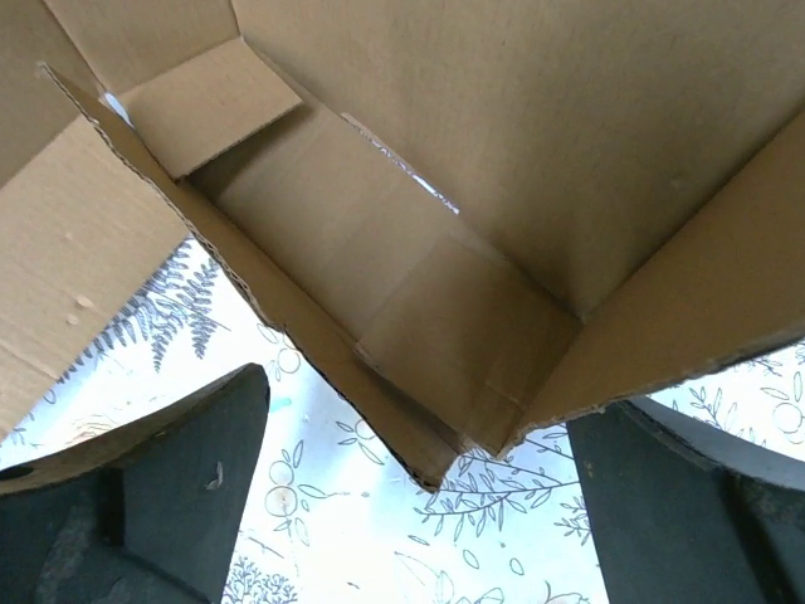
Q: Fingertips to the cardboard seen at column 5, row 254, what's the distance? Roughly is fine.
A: Roughly 177 millimeters.
